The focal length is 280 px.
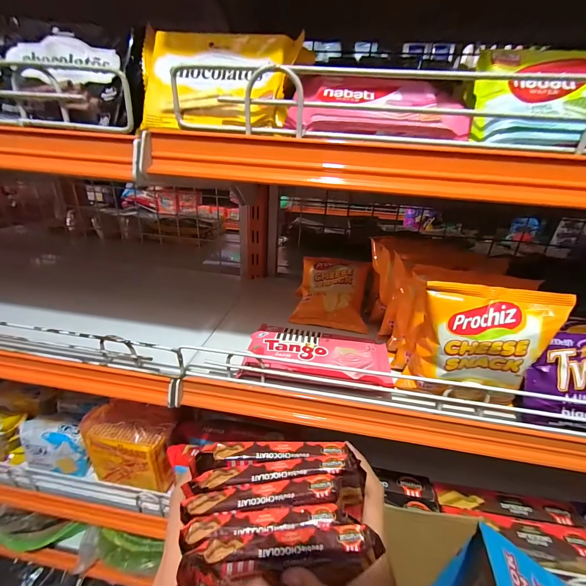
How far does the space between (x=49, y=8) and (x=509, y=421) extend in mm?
1649

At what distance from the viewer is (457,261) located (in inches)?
14.24

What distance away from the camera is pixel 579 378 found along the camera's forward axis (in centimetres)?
27.9

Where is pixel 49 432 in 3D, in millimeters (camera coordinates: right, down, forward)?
(-424, 243, 492)

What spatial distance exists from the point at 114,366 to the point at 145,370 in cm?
3.7

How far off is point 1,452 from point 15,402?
0.299 feet

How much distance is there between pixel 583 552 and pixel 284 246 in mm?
842

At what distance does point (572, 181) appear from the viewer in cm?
22.0

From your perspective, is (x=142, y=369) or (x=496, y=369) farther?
(x=142, y=369)

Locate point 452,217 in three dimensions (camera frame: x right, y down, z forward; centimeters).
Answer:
(101.4, -48.0, 179.5)

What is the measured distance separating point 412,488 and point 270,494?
0.34 metres

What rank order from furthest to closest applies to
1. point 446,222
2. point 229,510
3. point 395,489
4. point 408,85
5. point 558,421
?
point 446,222 > point 395,489 > point 558,421 > point 408,85 > point 229,510

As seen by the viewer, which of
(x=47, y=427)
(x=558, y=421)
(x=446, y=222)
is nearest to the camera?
(x=558, y=421)

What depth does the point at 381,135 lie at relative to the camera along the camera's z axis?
220 mm

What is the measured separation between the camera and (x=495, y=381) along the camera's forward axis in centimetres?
27.4

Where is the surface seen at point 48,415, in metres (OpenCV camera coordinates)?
(-0.458, 0.230, 0.530)

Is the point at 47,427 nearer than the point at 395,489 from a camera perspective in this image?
No

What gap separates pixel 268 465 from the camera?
0.754 ft

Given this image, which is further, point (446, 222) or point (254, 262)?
point (446, 222)

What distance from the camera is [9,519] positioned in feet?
1.75

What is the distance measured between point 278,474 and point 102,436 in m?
0.38

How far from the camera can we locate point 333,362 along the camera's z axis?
33.2 cm

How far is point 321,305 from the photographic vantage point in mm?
459
